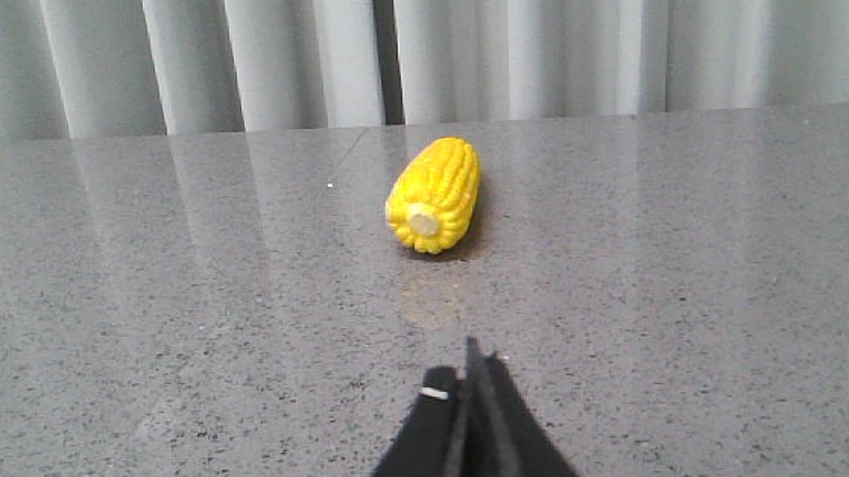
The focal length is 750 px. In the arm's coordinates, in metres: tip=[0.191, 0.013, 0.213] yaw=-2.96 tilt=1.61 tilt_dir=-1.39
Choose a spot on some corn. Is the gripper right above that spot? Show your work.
Corn: at (432, 195)
Where the gripper would land: below the image
Error right in the image ≈ -0.024 m
Error up in the image ≈ 0.316 m
Image right, in the arm's axes = (cos(yaw), sin(yaw)) = (cos(-2.96), sin(-2.96)) = (-0.984, -0.181)
Image up, in the arm's axes = (-sin(yaw), cos(yaw)) = (0.181, -0.984)
Move = error right × image right + error up × image up = -0.024 × (-0.984, -0.181) + 0.316 × (0.181, -0.984) = (0.081, -0.307) m
New position = tip + move = (0.191, 0.013) + (0.081, -0.307) = (0.272, -0.294) m
Distance to move = √(0.081² + (-0.307)²) = 0.318 m
Lined up (within 0.02 m)? 0.318 ≥ 0.02, so no
